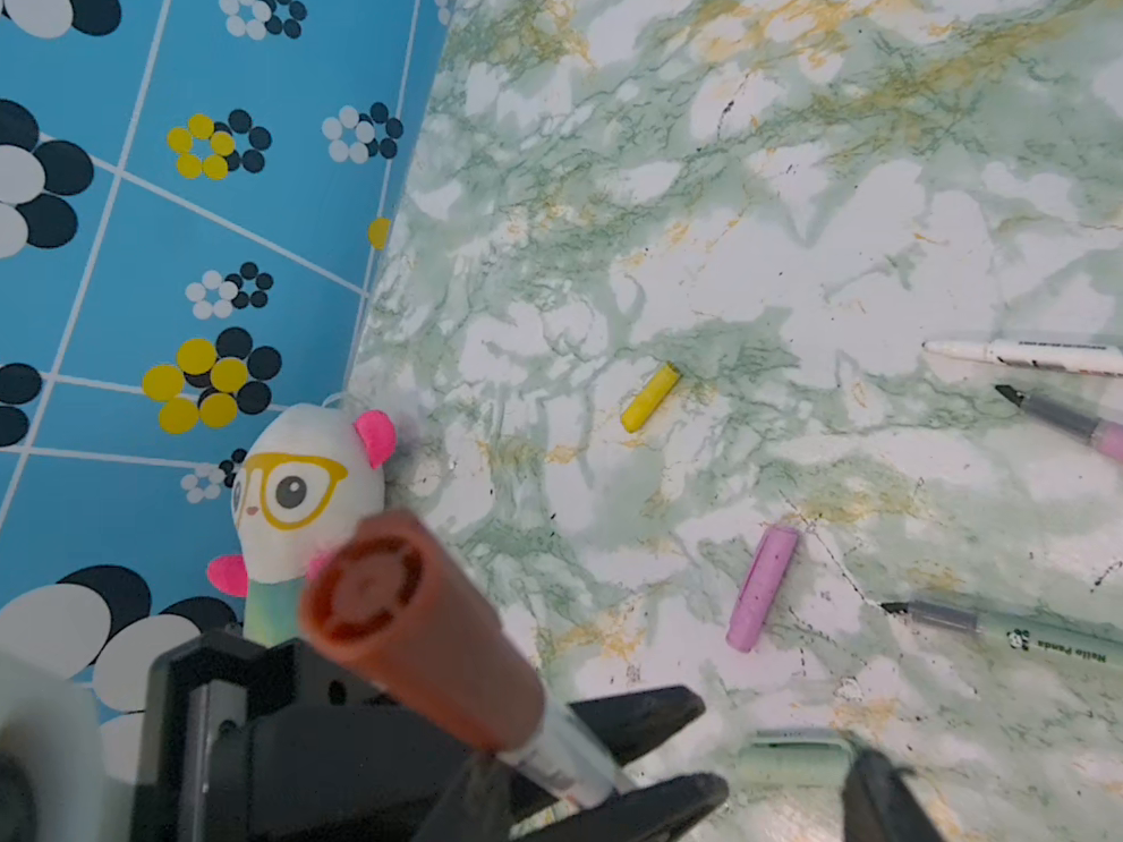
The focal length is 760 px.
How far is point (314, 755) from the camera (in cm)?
13.8
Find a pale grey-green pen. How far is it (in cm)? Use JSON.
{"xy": [1087, 654], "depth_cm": 26.9}
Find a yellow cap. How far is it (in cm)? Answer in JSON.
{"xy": [651, 393], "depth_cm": 40.8}
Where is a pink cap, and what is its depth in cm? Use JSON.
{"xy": [764, 586], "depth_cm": 34.5}
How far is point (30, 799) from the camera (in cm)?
8.5
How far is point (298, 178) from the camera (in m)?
0.626
